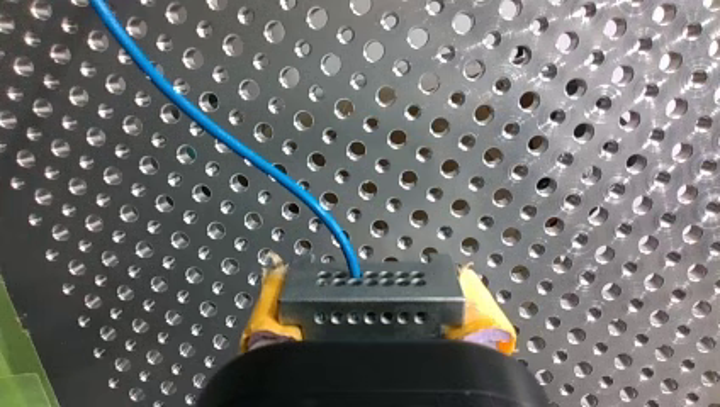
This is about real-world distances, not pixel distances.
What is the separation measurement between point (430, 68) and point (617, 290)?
0.467 feet

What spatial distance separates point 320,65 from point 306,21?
0.019m

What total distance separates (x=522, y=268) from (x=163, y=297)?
186 millimetres

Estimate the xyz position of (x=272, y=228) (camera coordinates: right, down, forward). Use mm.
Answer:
(-45, 5, 255)

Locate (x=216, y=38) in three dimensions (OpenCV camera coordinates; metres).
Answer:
(-0.065, -0.081, 0.231)

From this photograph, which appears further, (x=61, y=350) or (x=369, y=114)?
(x=61, y=350)

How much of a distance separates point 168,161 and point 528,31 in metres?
0.176

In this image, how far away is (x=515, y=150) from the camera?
0.771 feet

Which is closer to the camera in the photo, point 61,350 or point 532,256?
point 532,256

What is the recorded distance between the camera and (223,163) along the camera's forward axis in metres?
0.247

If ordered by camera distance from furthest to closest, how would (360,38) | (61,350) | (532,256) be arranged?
(61,350)
(532,256)
(360,38)

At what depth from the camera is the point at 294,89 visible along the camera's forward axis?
234 mm

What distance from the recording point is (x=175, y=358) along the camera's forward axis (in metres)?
0.283

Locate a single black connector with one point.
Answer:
(374, 294)

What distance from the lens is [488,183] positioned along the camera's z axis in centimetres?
24.0

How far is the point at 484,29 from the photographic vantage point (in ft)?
0.726

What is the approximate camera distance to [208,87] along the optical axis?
0.237 metres

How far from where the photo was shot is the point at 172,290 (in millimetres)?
270
